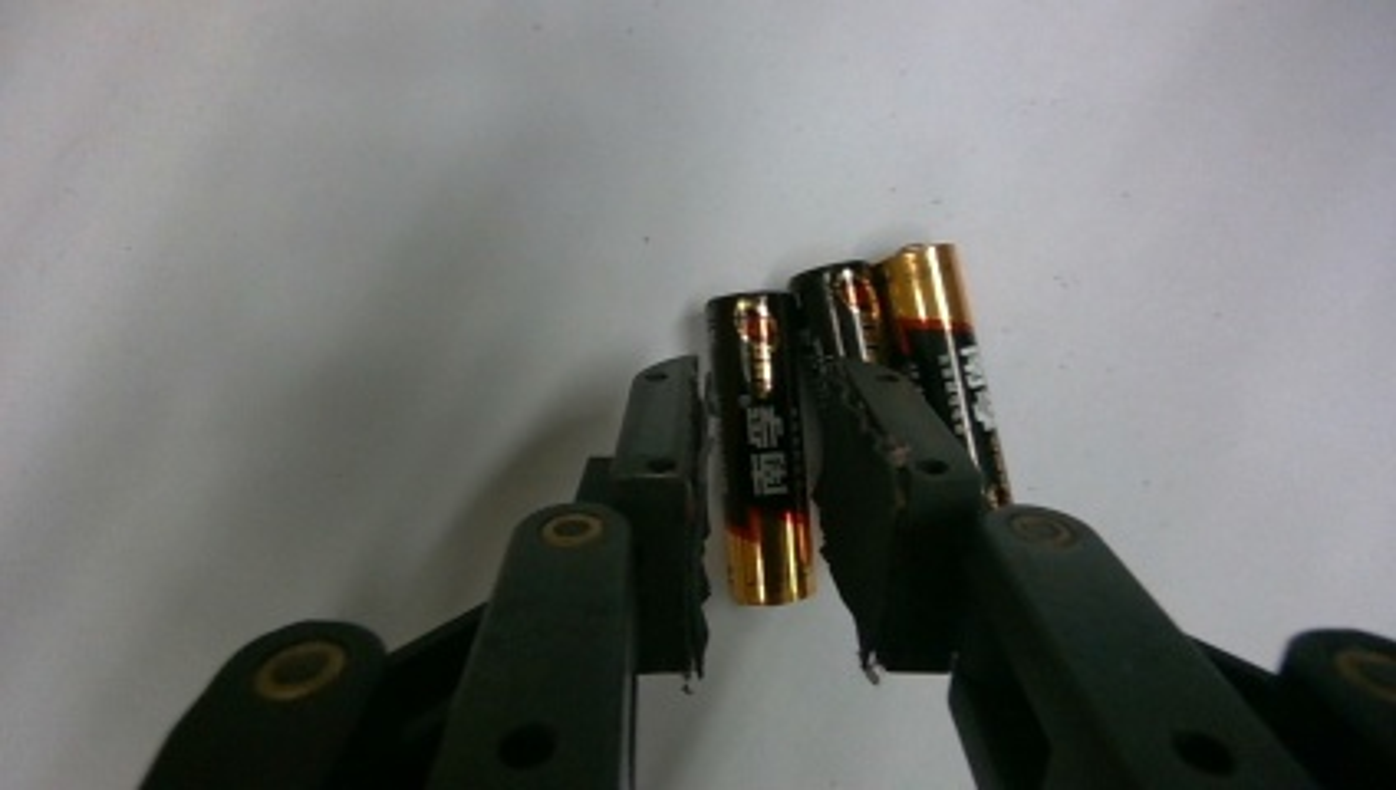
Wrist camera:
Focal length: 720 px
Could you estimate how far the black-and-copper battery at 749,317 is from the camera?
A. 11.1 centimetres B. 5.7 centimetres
A
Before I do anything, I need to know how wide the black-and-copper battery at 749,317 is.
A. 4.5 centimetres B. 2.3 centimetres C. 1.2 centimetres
C
